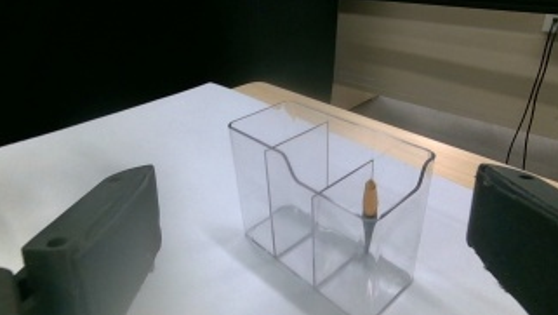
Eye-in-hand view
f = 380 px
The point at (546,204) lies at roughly 66 mm from the camera.
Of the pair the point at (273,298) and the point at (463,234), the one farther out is the point at (463,234).
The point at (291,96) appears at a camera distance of 640 mm.
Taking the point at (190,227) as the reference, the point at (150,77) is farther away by 552 mm.
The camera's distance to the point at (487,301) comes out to 242 mm.
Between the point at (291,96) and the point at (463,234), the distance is 401 mm.
